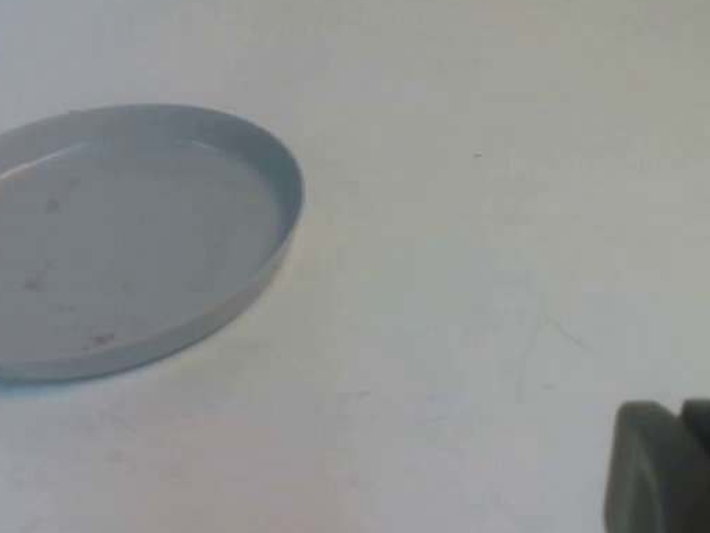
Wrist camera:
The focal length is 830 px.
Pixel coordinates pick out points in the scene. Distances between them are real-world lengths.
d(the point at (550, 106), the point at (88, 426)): 31.3 centimeters
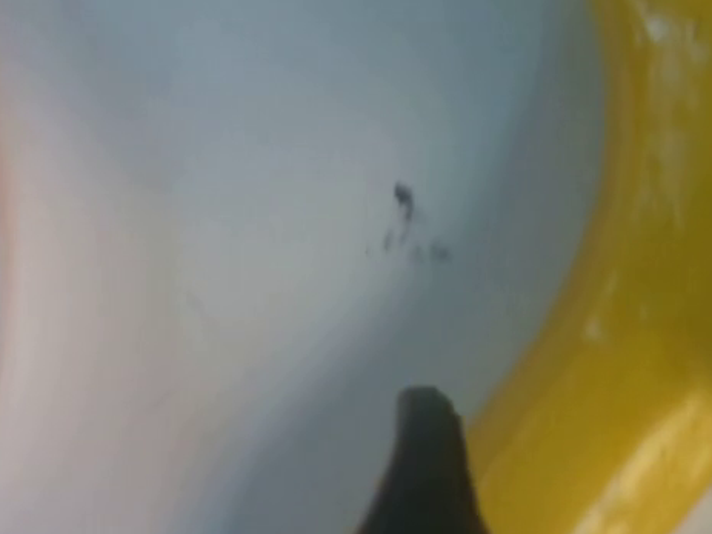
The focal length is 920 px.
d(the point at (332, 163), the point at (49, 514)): 9.5 centimeters
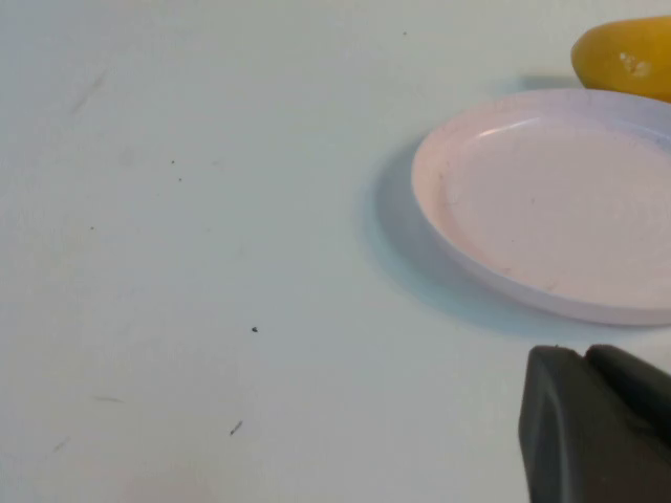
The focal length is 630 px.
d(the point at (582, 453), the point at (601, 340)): 22.1 centimeters
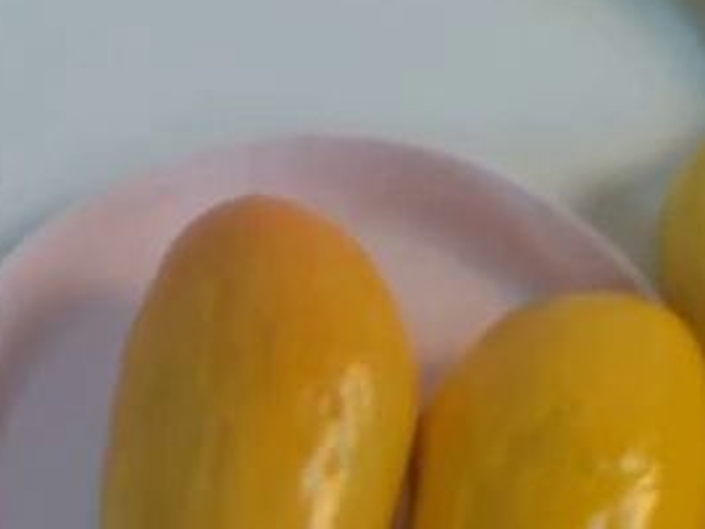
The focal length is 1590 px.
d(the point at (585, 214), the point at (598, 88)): 4.2 centimeters
